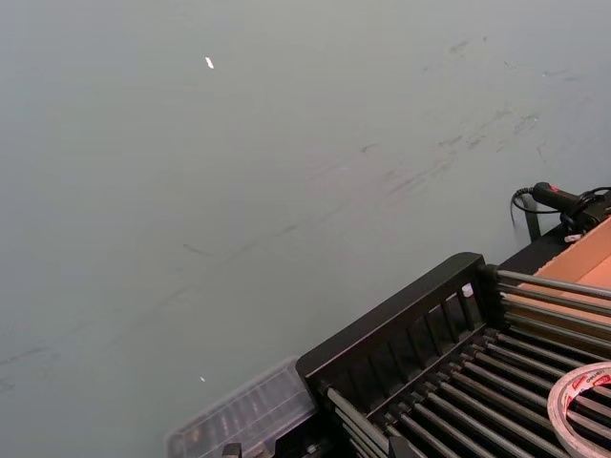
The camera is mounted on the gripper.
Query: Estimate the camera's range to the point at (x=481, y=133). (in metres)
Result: 0.533 meters
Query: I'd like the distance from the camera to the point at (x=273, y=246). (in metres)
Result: 0.464 meters
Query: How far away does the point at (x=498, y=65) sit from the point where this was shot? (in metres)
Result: 0.510 meters
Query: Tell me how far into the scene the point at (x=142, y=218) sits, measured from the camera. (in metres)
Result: 0.404 meters
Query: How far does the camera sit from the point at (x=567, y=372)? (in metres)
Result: 0.330 meters
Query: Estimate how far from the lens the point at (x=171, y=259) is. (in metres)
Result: 0.428 meters
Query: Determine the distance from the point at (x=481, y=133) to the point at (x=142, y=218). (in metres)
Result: 0.459 meters
